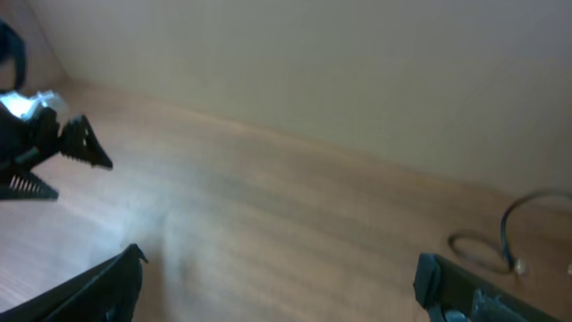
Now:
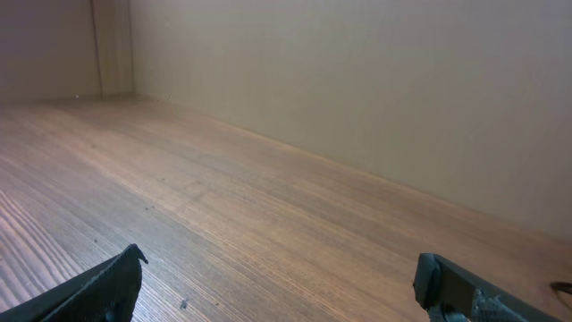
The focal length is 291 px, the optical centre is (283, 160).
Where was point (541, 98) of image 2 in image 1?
[455, 75]
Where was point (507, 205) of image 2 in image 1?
[431, 162]
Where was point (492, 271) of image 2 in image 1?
[408, 236]
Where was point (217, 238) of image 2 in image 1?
[186, 260]
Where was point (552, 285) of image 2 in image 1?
[451, 237]
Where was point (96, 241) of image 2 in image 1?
hidden
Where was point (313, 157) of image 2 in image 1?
[263, 134]
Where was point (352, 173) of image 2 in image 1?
[300, 148]
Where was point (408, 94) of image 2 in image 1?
[340, 73]
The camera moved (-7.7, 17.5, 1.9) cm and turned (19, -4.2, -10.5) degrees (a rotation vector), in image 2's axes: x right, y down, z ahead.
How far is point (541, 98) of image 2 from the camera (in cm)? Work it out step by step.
Match in image 1: (455, 75)
Lens distortion: small
Corrected for the turn = (455, 75) rotated by (-19, 4.2, 10.5) degrees = (485, 207)
Shift in y = 207 - 98 = 109 px
Pixels from centre = 207 - 160 = 47 px
Depth = (focal length * move down - pixels from centre * move ahead) / shift = (291 * 17.5 - 47 * 1.9) / 109 = (5092.5 - 89.3) / 109 = 5003.2 / 109 = 45.9 cm
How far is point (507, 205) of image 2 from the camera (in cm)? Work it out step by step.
Match in image 1: (431, 162)
Lens distortion: small
Corrected for the turn = (431, 162) rotated by (-19, 4.2, 10.5) degrees = (459, 298)
Shift in y = 298 - 205 = 93 px
Pixels from centre = 298 - 160 = 138 px
Depth = (focal length * move down - pixels from centre * move ahead) / shift = (291 * 17.5 - 138 * 1.9) / 93 = (5092.5 - 262.2) / 93 = 4830.3 / 93 = 51.9 cm
